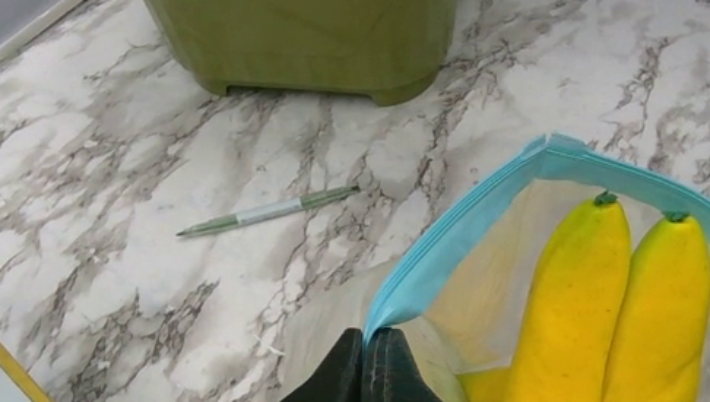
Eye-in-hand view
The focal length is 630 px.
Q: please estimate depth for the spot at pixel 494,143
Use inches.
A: 19.7 inches.
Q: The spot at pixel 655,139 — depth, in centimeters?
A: 48.8 centimeters.
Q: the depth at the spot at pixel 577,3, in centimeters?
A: 59.2 centimeters.
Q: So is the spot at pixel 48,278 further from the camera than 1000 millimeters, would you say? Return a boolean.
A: False
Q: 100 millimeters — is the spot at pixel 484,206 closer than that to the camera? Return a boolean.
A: False
